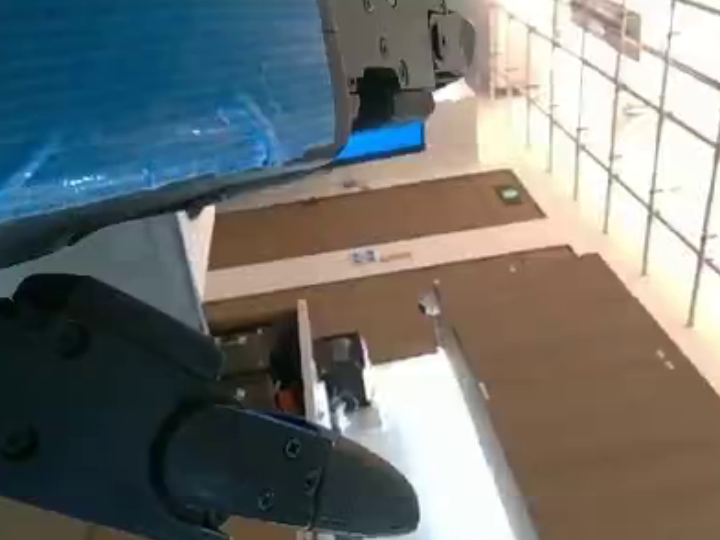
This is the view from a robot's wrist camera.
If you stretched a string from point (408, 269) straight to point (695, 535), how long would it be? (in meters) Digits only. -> 2.02
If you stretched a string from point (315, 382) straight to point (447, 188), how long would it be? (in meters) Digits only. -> 2.19
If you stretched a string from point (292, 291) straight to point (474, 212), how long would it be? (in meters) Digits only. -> 1.28
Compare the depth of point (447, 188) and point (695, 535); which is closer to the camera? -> point (695, 535)
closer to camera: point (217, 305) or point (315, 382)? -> point (315, 382)
